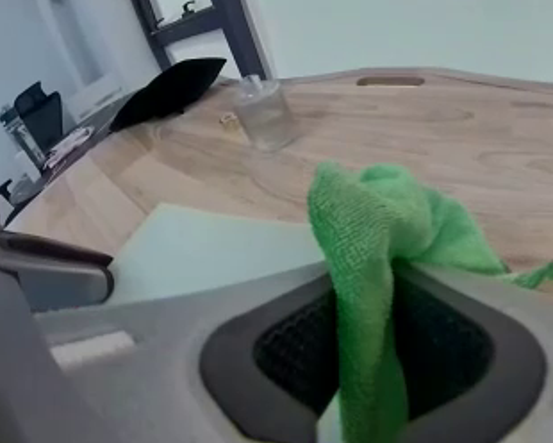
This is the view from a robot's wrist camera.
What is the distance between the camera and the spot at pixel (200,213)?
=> I'd say 22.5 cm.
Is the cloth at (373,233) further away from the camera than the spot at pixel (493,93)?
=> nope
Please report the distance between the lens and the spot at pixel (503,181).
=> Estimated at 17.3 cm.
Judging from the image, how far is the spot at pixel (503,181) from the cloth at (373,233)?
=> Around 18.0 cm.
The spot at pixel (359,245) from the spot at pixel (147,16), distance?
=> Close to 200.9 cm.
